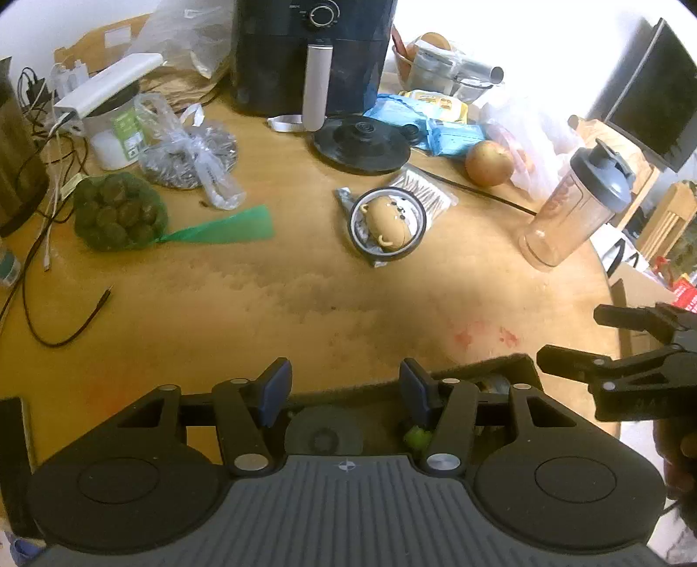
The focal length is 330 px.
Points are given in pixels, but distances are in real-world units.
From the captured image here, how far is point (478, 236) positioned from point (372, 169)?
0.504 ft

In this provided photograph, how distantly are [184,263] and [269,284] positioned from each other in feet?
0.30

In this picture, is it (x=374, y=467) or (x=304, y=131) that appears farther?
(x=304, y=131)

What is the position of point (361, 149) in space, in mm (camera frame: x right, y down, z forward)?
(17, -174, 399)

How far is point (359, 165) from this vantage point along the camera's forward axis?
0.38m

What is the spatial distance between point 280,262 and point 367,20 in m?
0.33

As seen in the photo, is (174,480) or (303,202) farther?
(303,202)

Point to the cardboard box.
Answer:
(520, 361)

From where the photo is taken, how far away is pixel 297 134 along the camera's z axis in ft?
1.38

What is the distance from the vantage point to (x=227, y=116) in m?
0.43

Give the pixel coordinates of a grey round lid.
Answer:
[324, 433]

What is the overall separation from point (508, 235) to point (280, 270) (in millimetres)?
292

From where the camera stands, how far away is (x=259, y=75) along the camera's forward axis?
0.36 metres

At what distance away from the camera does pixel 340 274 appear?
1.023 ft

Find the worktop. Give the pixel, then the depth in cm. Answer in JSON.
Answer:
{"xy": [305, 288], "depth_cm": 29.8}

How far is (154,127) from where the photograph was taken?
31.5 centimetres

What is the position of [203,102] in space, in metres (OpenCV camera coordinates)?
(-0.239, -0.302, 0.438)

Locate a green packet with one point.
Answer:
(417, 435)

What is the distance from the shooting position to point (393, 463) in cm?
6.1

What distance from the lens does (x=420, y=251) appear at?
1.134 feet

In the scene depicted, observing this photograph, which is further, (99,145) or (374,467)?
(99,145)
